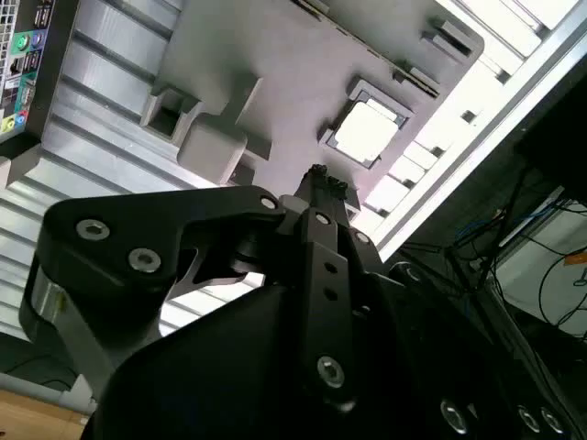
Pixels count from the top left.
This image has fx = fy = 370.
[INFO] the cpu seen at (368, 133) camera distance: 30.9 centimeters
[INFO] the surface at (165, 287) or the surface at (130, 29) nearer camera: The surface at (165, 287)
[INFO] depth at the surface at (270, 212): 11.4 centimeters
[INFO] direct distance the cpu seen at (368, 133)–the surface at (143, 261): 26.5 centimeters
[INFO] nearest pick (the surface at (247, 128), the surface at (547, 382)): The surface at (247, 128)
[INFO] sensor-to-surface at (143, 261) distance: 7.5 centimeters
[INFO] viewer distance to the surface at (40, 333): 7.9 centimeters
